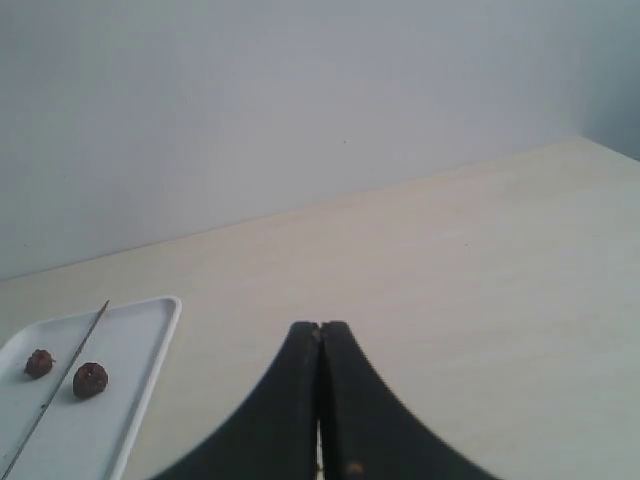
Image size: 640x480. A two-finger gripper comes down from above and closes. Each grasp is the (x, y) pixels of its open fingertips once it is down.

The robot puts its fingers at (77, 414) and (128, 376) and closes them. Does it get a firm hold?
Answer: No

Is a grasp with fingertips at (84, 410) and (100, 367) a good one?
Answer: Yes

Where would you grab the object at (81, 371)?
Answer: [[63, 405], [120, 371]]

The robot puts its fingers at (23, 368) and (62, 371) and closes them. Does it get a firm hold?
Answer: Yes

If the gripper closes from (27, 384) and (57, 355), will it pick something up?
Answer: Yes

